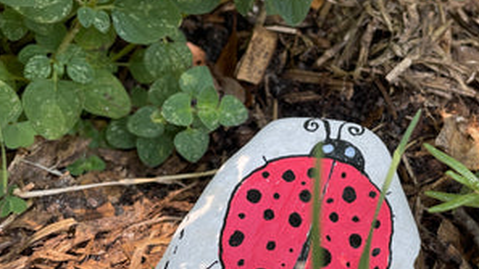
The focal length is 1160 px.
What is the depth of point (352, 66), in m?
0.431
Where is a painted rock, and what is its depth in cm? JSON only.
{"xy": [270, 260], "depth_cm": 36.1}
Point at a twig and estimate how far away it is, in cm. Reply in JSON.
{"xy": [110, 182], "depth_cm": 40.6}
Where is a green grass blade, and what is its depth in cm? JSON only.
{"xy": [366, 253], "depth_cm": 31.7}
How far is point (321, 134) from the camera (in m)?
0.385
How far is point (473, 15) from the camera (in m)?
0.438
